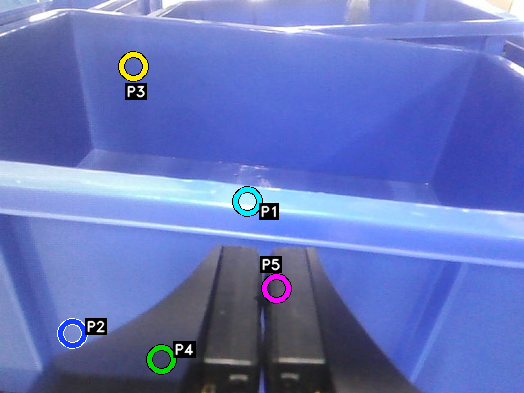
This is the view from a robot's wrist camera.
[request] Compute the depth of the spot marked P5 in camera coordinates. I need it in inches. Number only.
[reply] 3.8
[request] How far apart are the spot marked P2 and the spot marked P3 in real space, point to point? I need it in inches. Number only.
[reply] 12.8
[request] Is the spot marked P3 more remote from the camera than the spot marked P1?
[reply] Yep
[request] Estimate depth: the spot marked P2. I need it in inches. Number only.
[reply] 9.1
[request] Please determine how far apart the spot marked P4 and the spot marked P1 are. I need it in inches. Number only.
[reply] 3.5
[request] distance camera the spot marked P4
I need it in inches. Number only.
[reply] 2.5
